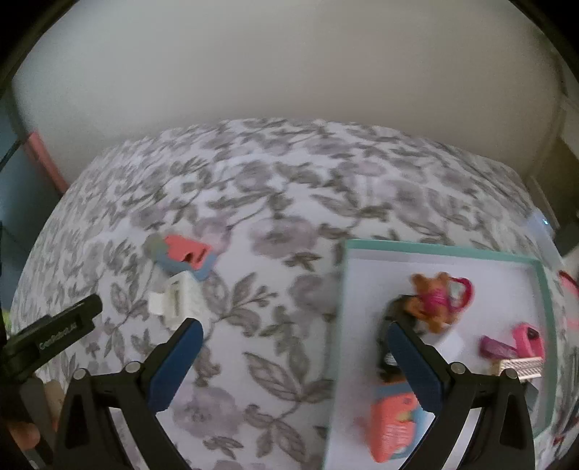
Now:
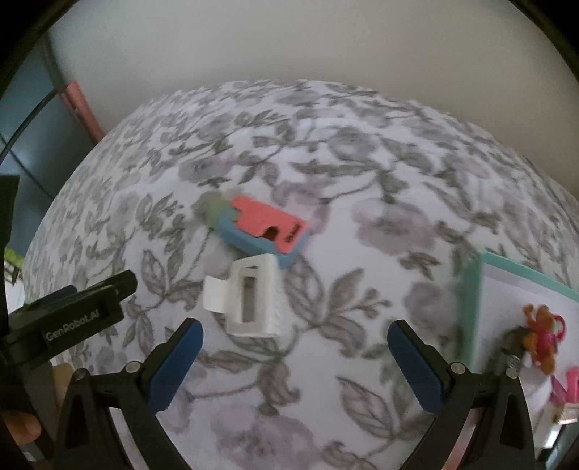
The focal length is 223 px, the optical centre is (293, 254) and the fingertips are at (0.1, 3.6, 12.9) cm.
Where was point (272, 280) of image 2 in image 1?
[187, 288]
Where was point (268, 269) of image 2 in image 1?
[184, 281]
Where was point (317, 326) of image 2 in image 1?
[225, 317]
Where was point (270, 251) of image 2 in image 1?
[187, 269]
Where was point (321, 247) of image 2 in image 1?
[225, 262]
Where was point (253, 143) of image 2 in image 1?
[181, 189]
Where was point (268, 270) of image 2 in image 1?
[184, 282]
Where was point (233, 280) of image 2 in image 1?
[167, 293]
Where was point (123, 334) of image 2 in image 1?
[104, 347]
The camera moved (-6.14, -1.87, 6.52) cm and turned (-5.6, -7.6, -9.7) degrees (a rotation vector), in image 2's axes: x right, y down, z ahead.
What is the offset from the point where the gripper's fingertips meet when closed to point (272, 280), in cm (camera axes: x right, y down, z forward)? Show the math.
In image 1: (187, 288)
Lens distortion: too large to triangulate
Depth ≈ 13.4 cm
Right of the camera = (x - centre x) * depth / focal length = (272 - 293) * 13.4 / 223 = -1.3 cm
Down from the camera = (y - centre y) * depth / focal length = (280 - 254) * 13.4 / 223 = 1.6 cm
Offset = (right, down, depth) - fingertips = (-1.3, 1.6, 13.4) - (0.1, 3.6, 12.9) = (-1.4, -2.0, 0.5) cm
Between the fingers? no
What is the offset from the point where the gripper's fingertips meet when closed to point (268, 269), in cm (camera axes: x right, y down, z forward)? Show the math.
In image 1: (184, 281)
Lens distortion: too large to triangulate
Depth ≈ 13.7 cm
Right of the camera = (x - centre x) * depth / focal length = (268 - 293) * 13.7 / 223 = -1.5 cm
Down from the camera = (y - centre y) * depth / focal length = (269 - 254) * 13.7 / 223 = 0.9 cm
Offset = (right, down, depth) - fingertips = (-1.5, 0.9, 13.7) - (0.1, 3.6, 12.9) = (-1.6, -2.7, 0.8) cm
Between the fingers? no
